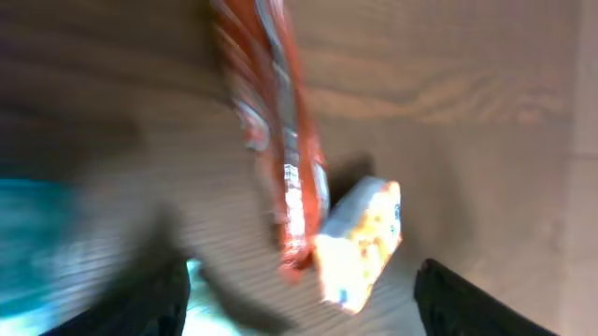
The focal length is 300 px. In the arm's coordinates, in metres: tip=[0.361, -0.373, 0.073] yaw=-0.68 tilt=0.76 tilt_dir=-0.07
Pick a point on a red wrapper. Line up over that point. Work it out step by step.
Red wrapper: at (280, 140)
Spot straight below the gripper: (207, 227)
Error right in the picture ≈ 0.027 m
Error up in the picture ≈ 0.044 m
Picture right, in the arm's axes = (cos(yaw), sin(yaw)) = (cos(-0.68), sin(-0.68)) = (0.778, -0.629)
Picture up, in the arm's axes = (-sin(yaw), cos(yaw)) = (0.629, 0.778)
Move = error right × picture right + error up × picture up = 0.027 × (0.778, -0.629) + 0.044 × (0.629, 0.778) = (0.049, 0.017) m
Goal = tip + move = (0.361, -0.373) + (0.049, 0.017) = (0.410, -0.356) m
Length of the move = √(0.049² + 0.017²) = 0.052 m
Lined up already (within 0.02 m)? 0.052 ≥ 0.02, so no
